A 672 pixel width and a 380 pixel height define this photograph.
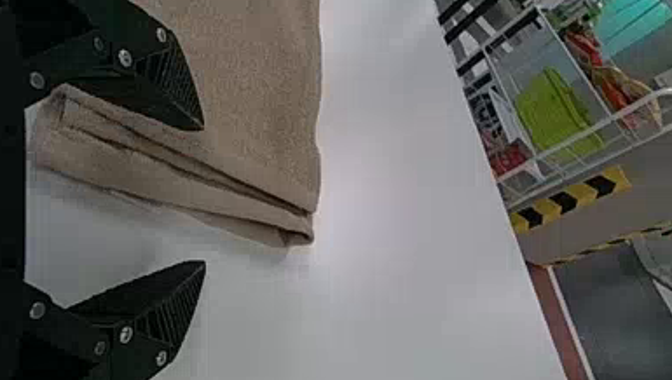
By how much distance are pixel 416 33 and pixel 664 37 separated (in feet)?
6.547

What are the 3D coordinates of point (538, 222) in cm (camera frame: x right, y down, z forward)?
(114.8, 18.3, 211.8)

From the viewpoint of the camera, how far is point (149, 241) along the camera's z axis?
198 mm

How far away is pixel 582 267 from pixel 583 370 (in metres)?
1.259

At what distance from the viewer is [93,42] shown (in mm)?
124

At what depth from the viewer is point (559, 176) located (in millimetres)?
1565

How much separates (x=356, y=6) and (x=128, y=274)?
19.59 inches

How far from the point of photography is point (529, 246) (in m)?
2.388

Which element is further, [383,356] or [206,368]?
[383,356]

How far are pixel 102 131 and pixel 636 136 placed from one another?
1.757m

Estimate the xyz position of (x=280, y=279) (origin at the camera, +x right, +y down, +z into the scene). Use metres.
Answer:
(-0.035, 0.057, 0.238)

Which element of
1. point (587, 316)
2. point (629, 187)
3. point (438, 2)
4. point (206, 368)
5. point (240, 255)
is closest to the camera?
point (206, 368)

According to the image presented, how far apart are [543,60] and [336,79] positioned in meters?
1.851

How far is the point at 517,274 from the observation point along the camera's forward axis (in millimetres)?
466

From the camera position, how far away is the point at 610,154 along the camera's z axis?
4.944ft

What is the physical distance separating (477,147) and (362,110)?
268mm

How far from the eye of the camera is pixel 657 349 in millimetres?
3567

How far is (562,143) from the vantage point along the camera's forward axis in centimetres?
137.0

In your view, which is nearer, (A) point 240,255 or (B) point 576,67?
(A) point 240,255

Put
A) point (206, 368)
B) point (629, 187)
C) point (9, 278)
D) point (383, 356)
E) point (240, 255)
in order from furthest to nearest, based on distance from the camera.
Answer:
point (629, 187)
point (383, 356)
point (240, 255)
point (206, 368)
point (9, 278)

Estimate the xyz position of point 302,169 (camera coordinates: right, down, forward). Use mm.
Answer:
(-23, -14, 267)

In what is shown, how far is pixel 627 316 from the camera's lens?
136.89 inches
